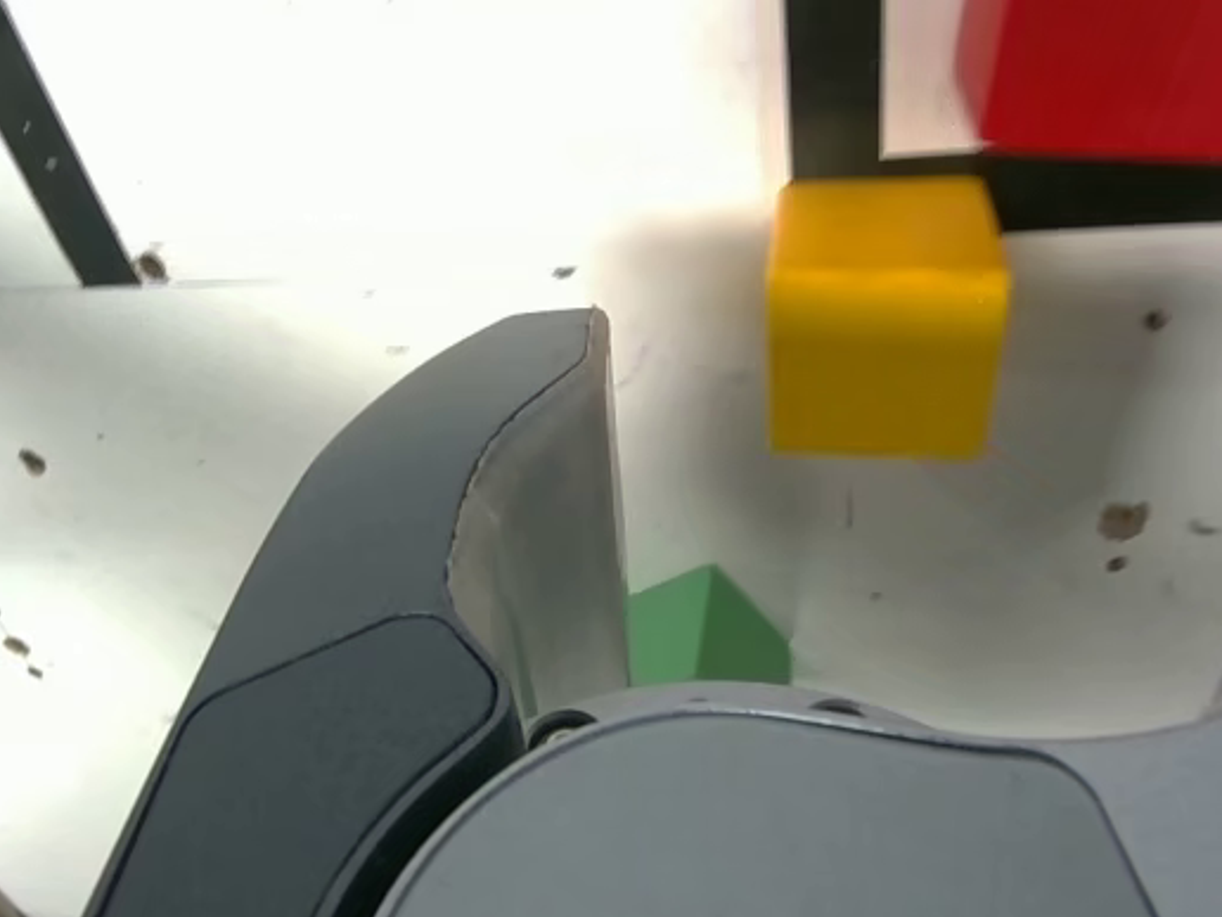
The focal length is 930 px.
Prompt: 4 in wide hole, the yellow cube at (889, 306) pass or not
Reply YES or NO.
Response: YES

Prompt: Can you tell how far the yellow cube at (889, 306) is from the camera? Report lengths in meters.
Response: 0.154 m

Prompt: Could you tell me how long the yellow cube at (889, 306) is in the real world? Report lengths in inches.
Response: 2.2 in

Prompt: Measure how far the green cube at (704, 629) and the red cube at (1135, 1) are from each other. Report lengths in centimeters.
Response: 17.0 cm

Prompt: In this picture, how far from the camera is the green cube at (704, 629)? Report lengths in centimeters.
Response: 24.2 cm

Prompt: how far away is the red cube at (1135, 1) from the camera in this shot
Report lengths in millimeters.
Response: 124 mm

